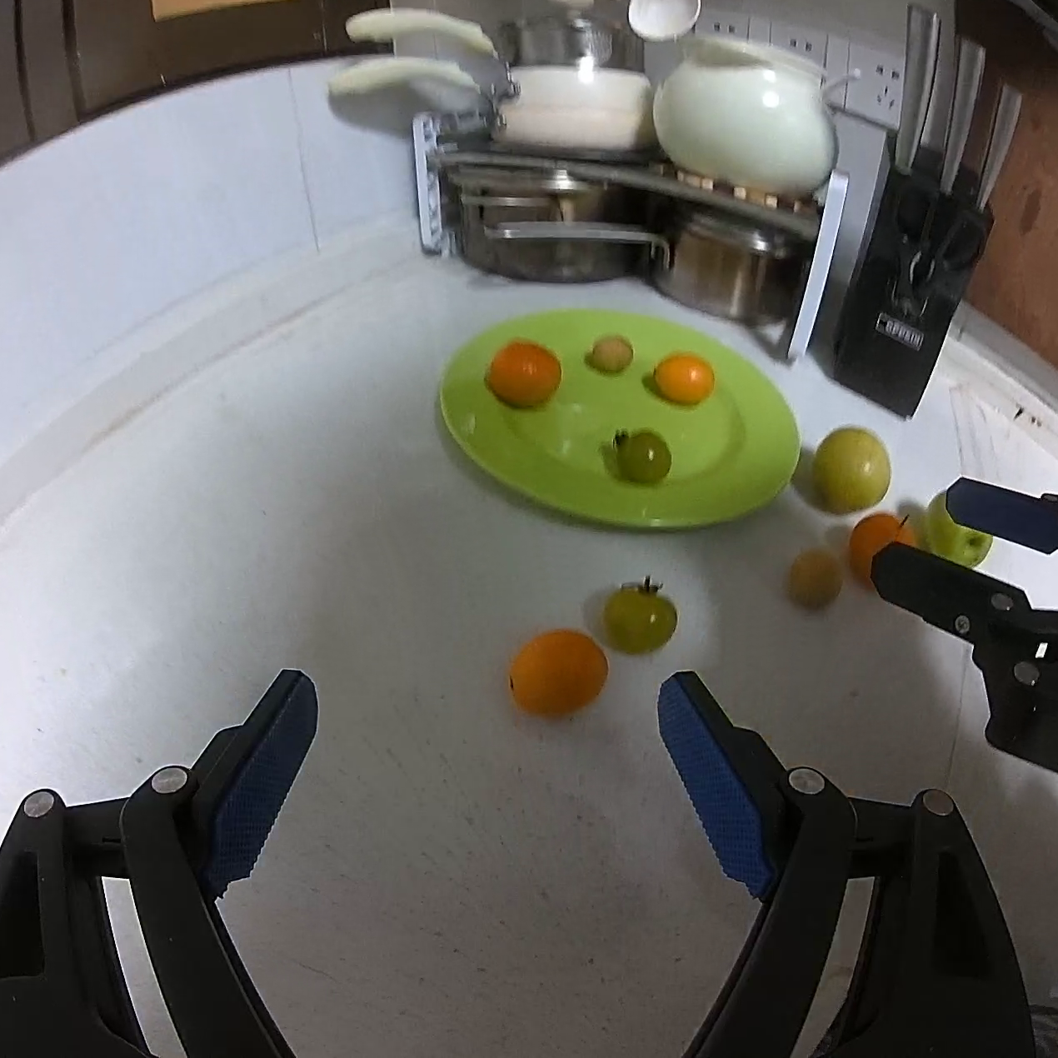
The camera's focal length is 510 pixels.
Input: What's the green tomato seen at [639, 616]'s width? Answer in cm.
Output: It's about 3.1 cm across.
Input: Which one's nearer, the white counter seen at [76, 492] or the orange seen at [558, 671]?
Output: It's the orange.
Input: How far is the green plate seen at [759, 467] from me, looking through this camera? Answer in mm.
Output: Approximately 254 mm.
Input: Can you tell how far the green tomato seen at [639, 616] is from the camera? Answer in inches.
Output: The camera is 7.4 in from the green tomato seen at [639, 616].
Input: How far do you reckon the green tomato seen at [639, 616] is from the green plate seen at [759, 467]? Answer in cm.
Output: That's roughly 13.2 cm.
